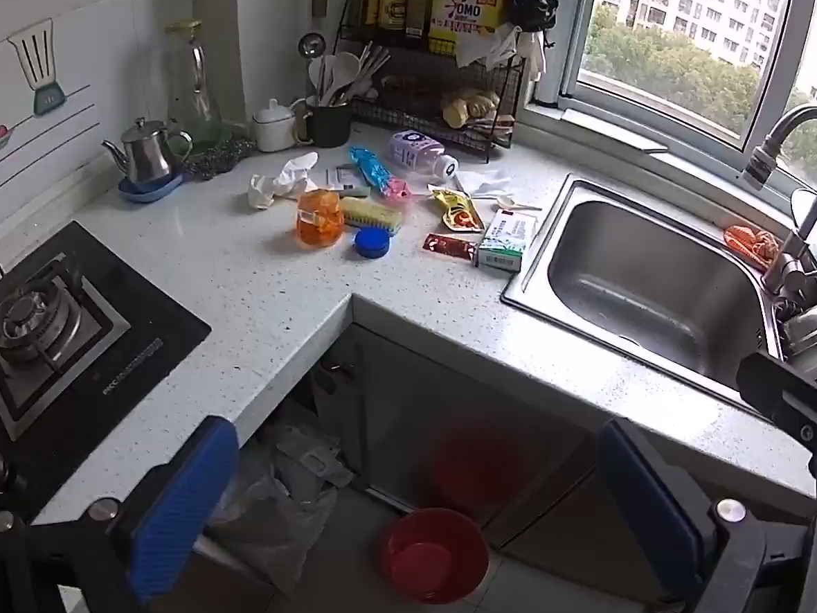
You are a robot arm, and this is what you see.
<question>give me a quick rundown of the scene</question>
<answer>A kitchen corner with a speckled pale counter, a gas hob on the left and a steel sink by the window on the right. Assorted packets, wrappers and a bottle are scattered on the counter in front of a dark wire rack. Two blue-padded gripper fingers frame the bottom of the view.</answer>
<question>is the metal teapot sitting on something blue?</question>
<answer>Yes, a blue dish.</answer>
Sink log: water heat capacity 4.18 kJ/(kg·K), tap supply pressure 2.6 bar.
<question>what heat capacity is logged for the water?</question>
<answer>The logged heat capacity of the water is 4.18 kJ/(kg·K).</answer>
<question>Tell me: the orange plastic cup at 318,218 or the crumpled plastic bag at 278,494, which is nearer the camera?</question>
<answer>the orange plastic cup</answer>
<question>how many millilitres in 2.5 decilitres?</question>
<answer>250 mL</answer>
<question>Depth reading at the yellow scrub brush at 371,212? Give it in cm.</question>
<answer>55.9 cm</answer>
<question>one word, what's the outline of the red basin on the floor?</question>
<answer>Round</answer>
